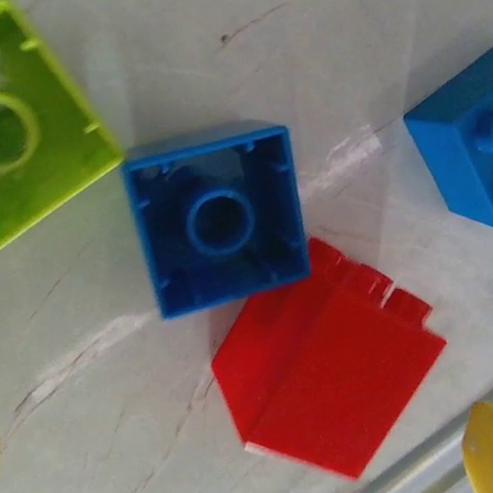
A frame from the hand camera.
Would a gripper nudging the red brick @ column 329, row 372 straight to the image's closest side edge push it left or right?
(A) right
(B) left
(A)
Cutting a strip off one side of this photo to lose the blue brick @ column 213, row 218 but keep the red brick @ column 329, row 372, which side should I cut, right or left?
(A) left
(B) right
(A)
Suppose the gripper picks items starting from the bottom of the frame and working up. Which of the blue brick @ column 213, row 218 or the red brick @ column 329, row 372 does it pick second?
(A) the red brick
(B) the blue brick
(B)
